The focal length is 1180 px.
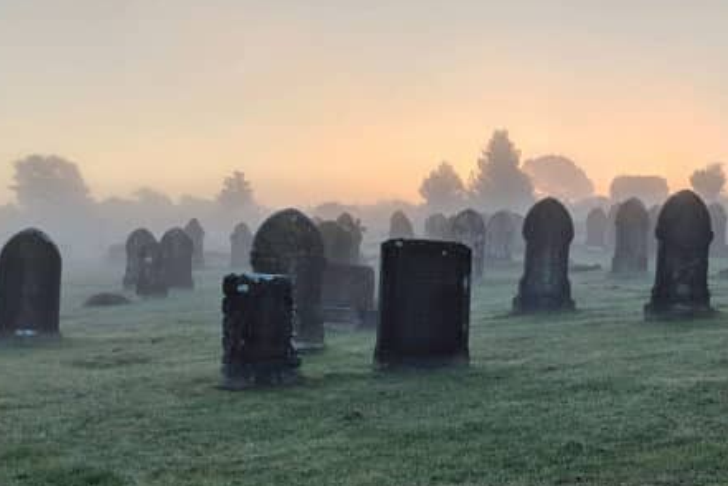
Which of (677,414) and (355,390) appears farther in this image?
(355,390)

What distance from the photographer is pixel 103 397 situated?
17.9 metres

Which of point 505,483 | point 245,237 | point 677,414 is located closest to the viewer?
point 505,483

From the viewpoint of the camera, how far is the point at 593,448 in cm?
1091

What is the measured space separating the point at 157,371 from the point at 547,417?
9930 mm

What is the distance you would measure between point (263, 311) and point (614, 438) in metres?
8.11

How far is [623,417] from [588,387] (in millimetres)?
2562

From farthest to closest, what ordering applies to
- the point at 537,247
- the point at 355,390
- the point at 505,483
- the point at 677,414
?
the point at 537,247 > the point at 355,390 > the point at 677,414 > the point at 505,483

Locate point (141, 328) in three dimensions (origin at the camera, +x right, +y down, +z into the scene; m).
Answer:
(-5.61, 2.15, 31.39)

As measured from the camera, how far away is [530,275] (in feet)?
92.3

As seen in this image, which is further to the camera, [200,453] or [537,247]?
[537,247]

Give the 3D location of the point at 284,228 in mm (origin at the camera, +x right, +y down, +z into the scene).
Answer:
(-1582, -294, 24627)

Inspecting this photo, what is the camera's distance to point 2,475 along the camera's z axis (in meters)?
12.6

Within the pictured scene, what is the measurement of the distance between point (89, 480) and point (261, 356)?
648 cm

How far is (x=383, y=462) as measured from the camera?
11.3m

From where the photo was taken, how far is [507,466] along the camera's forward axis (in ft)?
34.0

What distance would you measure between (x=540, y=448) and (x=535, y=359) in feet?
26.2

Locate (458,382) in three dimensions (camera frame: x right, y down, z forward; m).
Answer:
(1.34, 1.98, 16.75)

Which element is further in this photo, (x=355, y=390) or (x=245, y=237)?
(x=245, y=237)

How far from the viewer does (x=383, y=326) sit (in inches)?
739

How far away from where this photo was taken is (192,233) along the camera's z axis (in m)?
65.5

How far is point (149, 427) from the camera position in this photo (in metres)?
15.0

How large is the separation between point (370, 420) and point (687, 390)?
382 cm
